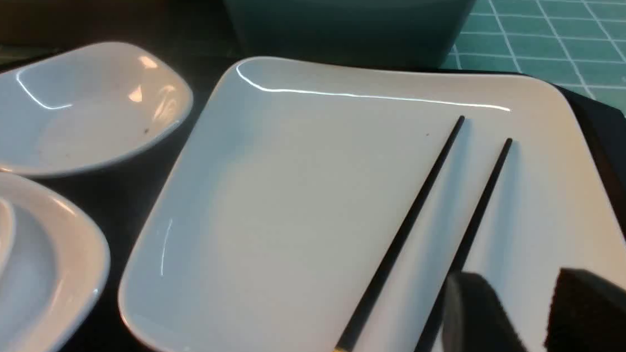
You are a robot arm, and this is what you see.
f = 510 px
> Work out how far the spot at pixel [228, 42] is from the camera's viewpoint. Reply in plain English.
Looks like 42.8 cm.
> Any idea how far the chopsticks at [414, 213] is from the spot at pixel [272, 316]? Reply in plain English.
~9.9 cm
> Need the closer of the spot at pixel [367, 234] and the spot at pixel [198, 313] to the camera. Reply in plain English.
That would be the spot at pixel [198, 313].
